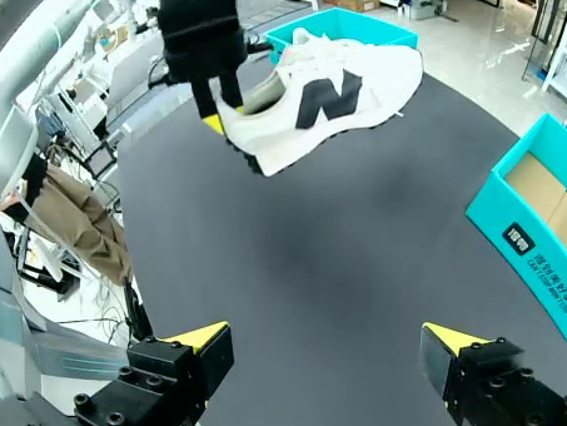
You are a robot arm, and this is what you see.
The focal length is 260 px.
Operator: What distance is the spot at pixel column 459, row 64 from the camera at (feet)?
Robot: About 5.7 feet from the camera.
Operator: Relative to the camera, is the spot at pixel column 297, row 420 farther off than the spot at pixel column 194, row 234?
Robot: No
Operator: Next: the spot at pixel column 374, row 11 or the spot at pixel column 117, row 266, which is closer to the camera?
Robot: The closer one is the spot at pixel column 117, row 266.
Operator: I'm trying to figure out if the spot at pixel column 463, row 69 or the spot at pixel column 441, row 238 is closer to the camera. Which?
Robot: The closer one is the spot at pixel column 441, row 238.
Operator: What's the straight distance from the spot at pixel column 194, row 234 over to the spot at pixel column 459, row 64 (feet)?
Robot: I'd say 8.4 feet.
Operator: What's the spatial distance between the spot at pixel column 297, row 420 and the spot at pixel column 374, row 11 (feet)?
Robot: They're about 12.8 feet apart.
